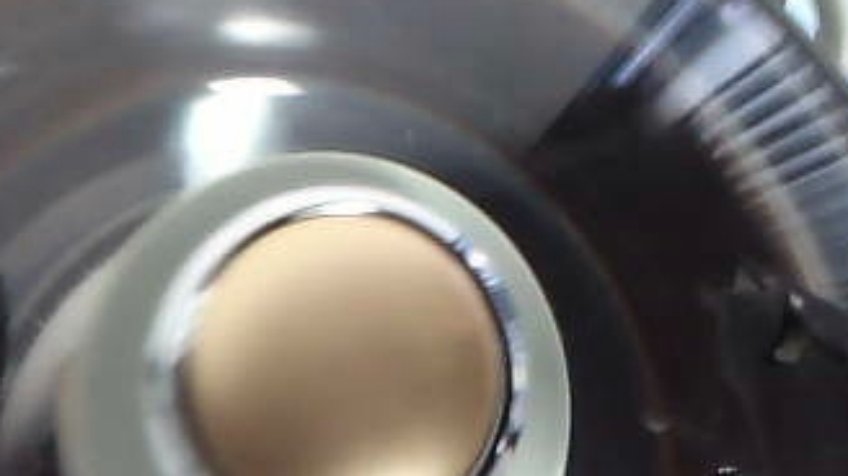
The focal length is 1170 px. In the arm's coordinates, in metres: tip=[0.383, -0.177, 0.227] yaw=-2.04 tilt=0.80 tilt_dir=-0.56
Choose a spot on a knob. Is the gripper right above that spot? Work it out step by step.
Knob: pixel (327, 420)
Where the gripper would land: (366, 376)
Gap right in the image ≈ -0.004 m
Gap up in the image ≈ -0.004 m
Image right, in the arm's axes = (cos(yaw), sin(yaw)) = (cos(-2.04), sin(-2.04)) = (-0.452, -0.892)
Image up, in the arm's axes = (-sin(yaw), cos(yaw)) = (0.892, -0.452)
Move = gap right × image right + gap up × image up = -0.004 × (-0.452, -0.892) + (-0.004) × (0.892, -0.452) = (-0.002, 0.005) m
Target = tip + move = (0.383, -0.177) + (-0.002, 0.005) = (0.381, -0.172) m
Length of the move = √((-0.002)² + 0.005²) = 0.005 m
Lined up (within 0.02 m)? 0.005 < 0.02, so yes
